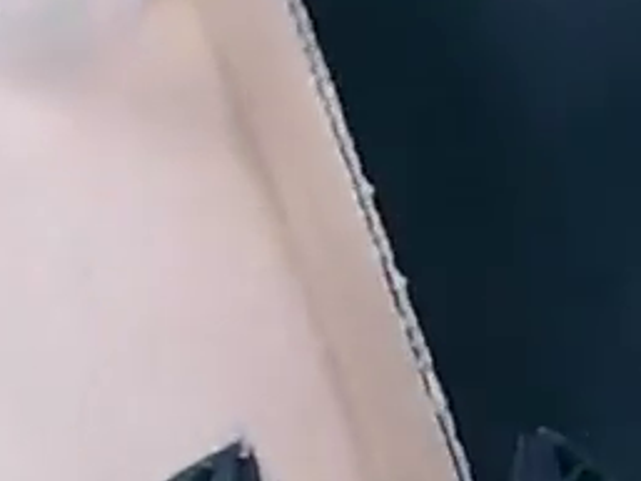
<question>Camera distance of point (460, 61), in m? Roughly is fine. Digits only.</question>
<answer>0.19</answer>
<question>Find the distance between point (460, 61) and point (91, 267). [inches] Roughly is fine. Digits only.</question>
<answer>3</answer>
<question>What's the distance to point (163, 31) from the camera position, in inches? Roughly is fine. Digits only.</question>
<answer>7</answer>
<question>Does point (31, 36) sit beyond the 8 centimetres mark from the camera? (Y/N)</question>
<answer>Y</answer>
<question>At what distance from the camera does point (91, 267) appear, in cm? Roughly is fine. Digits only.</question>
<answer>19</answer>
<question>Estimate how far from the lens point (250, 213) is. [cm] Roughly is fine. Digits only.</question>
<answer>19</answer>
